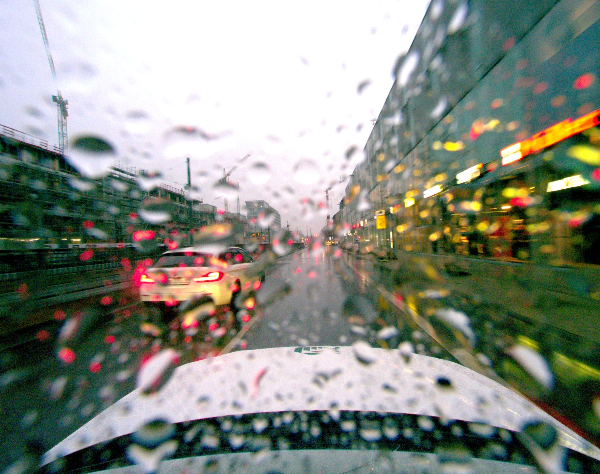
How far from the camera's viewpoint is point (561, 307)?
207 inches

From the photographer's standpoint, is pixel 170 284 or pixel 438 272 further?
pixel 438 272

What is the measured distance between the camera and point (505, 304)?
5807 mm

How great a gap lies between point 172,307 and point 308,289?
4931mm

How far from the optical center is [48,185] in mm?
13054

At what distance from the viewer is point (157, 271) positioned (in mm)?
4949

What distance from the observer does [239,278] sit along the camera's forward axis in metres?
6.78

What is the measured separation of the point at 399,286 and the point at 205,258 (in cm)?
1623

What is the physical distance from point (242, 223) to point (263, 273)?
34.1 m

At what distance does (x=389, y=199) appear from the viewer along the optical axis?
62.5 ft

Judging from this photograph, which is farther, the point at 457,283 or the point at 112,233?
the point at 112,233

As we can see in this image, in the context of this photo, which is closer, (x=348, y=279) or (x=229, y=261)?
(x=229, y=261)

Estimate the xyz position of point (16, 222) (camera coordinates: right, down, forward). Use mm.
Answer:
(-52304, -2577, 54419)

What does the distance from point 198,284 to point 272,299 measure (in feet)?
8.89

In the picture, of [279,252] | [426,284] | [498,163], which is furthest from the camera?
[279,252]

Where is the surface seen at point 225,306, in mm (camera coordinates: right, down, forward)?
(-1486, 1372, 5675)

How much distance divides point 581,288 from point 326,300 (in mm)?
6253

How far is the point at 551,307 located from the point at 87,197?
241 feet

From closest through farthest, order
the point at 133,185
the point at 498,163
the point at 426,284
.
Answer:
the point at 426,284
the point at 498,163
the point at 133,185

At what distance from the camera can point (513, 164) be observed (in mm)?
11632

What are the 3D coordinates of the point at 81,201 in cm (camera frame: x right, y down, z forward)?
(-4393, -711, 5879)

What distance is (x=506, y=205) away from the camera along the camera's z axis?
61.0ft

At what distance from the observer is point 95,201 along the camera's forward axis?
202 ft
